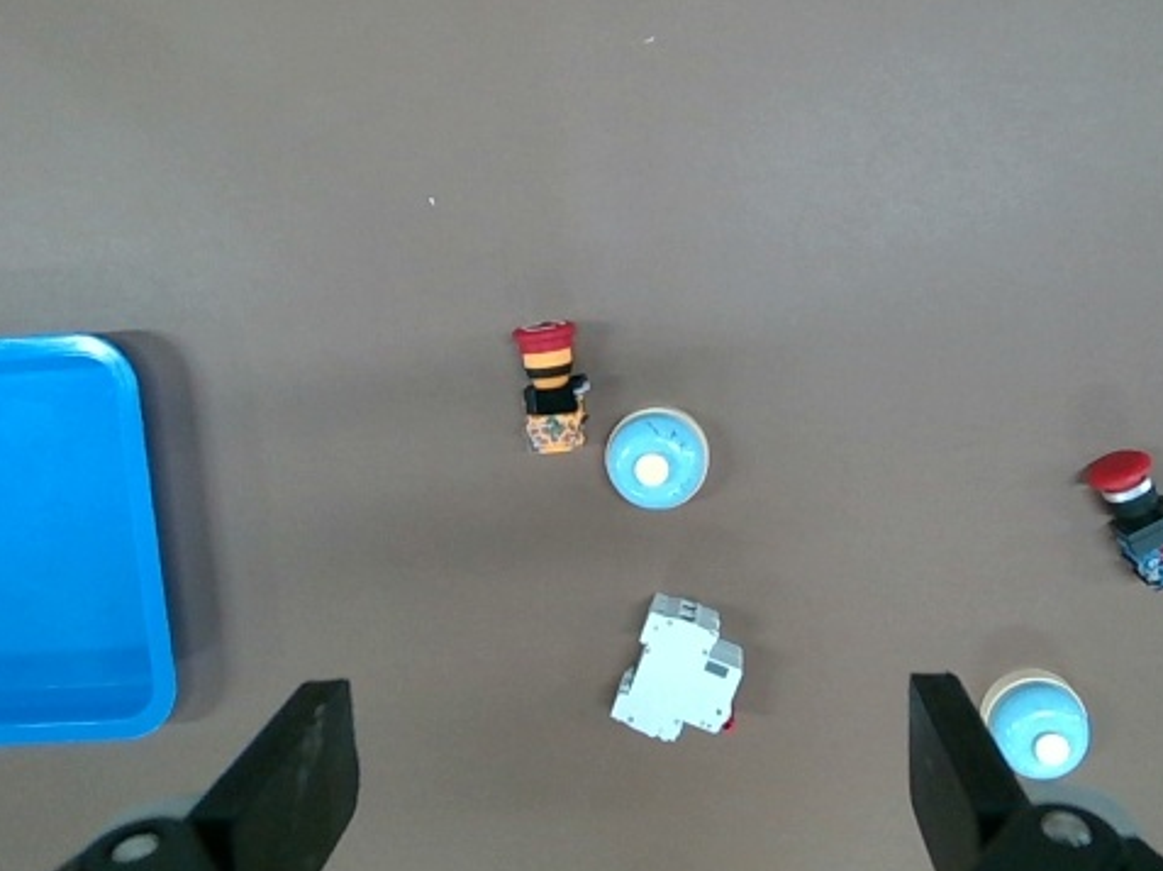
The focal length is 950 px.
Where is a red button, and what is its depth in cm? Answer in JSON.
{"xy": [1122, 469], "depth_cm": 56.0}
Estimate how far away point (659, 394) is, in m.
0.595
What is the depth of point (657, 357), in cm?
59.3
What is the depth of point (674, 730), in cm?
58.2
